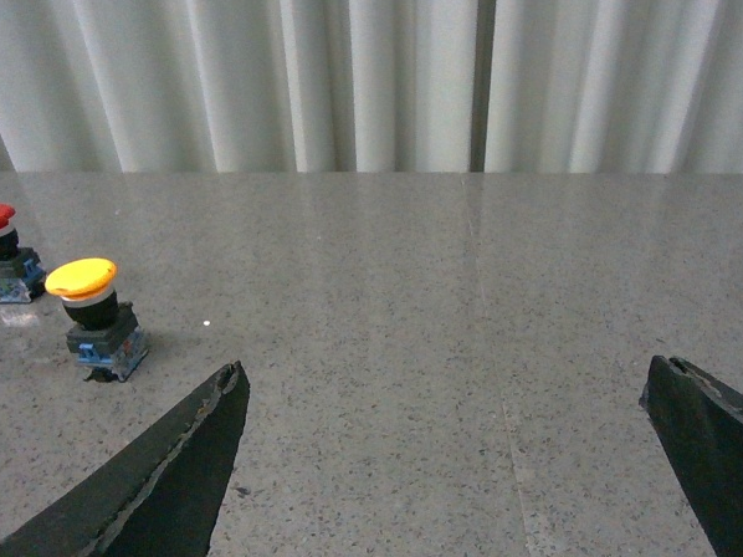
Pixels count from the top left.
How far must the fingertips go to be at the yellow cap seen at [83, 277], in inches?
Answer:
10.4
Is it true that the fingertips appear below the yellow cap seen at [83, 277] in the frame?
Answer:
yes
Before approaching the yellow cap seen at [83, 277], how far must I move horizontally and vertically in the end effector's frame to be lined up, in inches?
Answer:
7.4 to the left, 3.2 down
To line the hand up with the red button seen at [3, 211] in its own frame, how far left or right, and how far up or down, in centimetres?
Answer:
31.1 to the left, 8.5 down
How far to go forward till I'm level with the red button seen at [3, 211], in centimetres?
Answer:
27.3
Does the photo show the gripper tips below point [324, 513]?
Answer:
no
